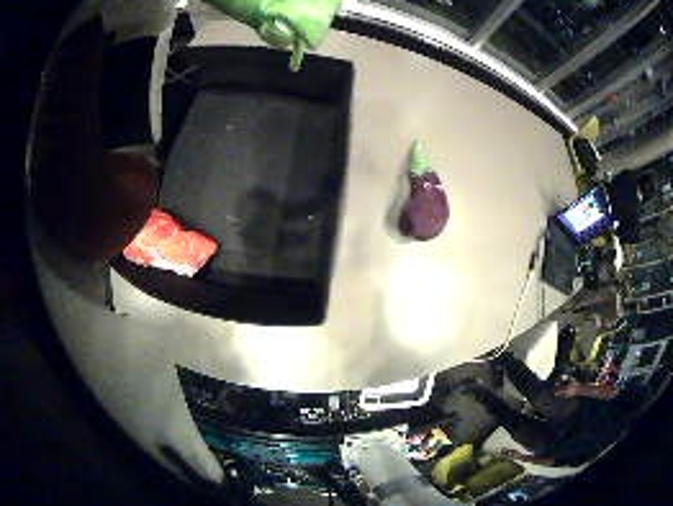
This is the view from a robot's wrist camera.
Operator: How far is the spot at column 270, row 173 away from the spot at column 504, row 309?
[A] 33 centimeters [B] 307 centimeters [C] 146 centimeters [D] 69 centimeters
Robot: D
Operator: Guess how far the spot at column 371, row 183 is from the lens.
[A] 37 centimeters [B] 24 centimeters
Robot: A
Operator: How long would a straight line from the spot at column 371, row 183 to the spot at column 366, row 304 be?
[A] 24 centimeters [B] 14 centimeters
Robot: A
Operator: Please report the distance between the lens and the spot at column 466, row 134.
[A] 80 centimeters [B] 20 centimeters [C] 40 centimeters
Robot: C
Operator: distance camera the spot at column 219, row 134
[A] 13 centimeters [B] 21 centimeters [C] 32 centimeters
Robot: C
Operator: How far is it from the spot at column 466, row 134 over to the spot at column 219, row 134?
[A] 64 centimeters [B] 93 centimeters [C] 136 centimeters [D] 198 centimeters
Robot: A
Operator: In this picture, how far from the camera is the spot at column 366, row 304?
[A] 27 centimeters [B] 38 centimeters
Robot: B
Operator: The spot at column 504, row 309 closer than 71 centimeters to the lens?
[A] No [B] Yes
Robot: B
